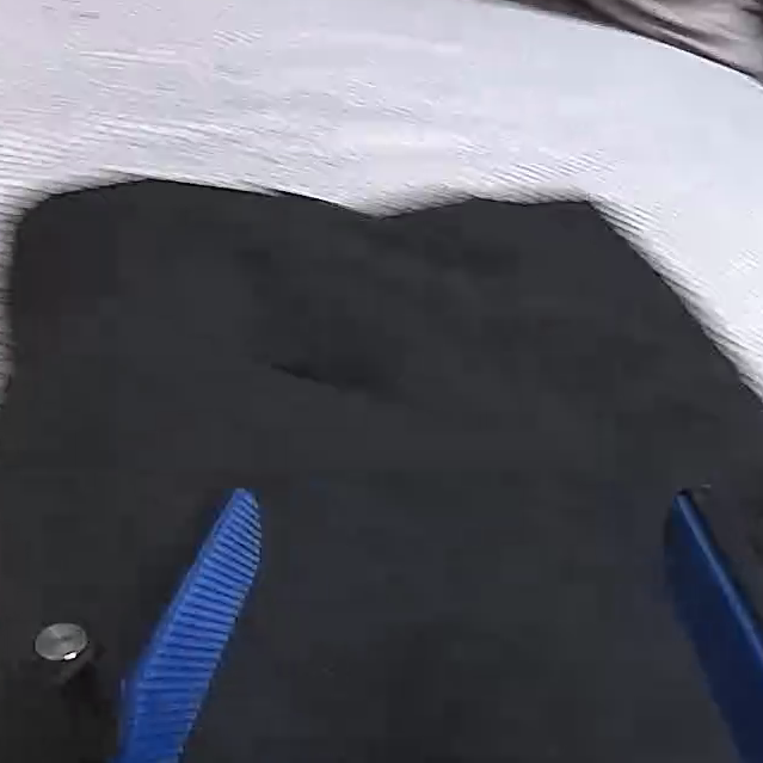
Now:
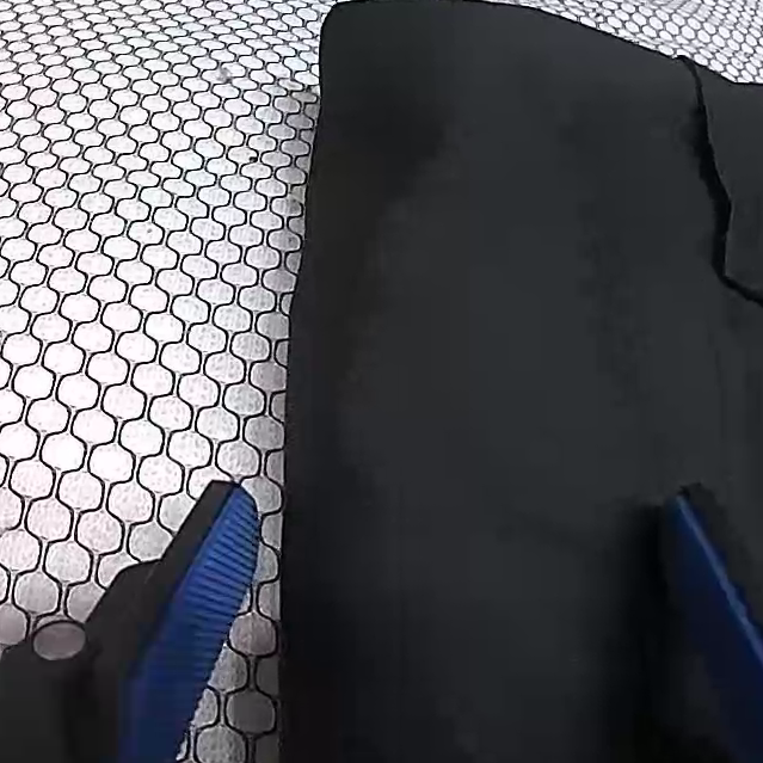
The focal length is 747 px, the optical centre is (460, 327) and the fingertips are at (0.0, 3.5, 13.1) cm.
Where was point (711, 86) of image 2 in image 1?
[368, 226]
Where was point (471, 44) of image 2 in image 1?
[149, 220]
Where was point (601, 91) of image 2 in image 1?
[264, 243]
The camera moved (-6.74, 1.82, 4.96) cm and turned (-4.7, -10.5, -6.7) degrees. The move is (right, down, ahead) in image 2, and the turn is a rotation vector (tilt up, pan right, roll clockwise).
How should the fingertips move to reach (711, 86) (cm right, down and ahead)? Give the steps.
Same point in image 1: (368, 226)
Lens distortion: too large to triangulate
Depth by eye ≈ 21.8 cm
Right of the camera ≈ 7.9 cm
Down from the camera ≈ -7.6 cm
Offset = (right, down, depth) - fingertips = (7.9, -7.6, 21.8) - (0.0, 3.5, 13.1) = (7.9, -11.1, 8.7) cm
Between the fingers? no
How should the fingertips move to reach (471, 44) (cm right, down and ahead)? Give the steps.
Same point in image 1: (149, 220)
Lens distortion: too large to triangulate
Depth by eye ≈ 19.6 cm
Right of the camera ≈ 0.3 cm
Down from the camera ≈ -7.8 cm
Offset = (right, down, depth) - fingertips = (0.3, -7.8, 19.6) - (0.0, 3.5, 13.1) = (0.3, -11.3, 6.5) cm
Between the fingers? no
